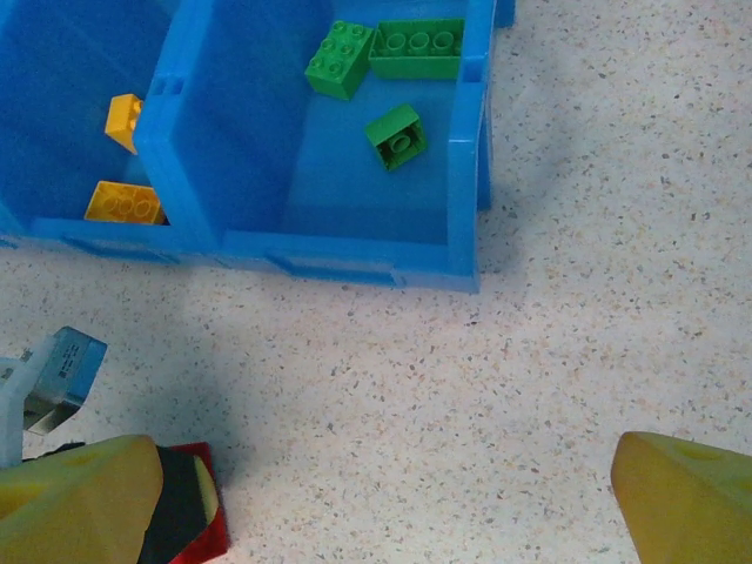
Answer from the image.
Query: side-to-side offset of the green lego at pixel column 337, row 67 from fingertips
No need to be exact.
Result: 1 inch left
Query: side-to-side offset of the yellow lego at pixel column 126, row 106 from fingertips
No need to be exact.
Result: 8 inches left
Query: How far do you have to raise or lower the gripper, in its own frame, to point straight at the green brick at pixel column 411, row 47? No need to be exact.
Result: 3 inches up
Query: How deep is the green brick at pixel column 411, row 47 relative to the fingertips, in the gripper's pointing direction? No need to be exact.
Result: 11 inches
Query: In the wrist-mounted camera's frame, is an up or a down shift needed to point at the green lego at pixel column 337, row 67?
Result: up
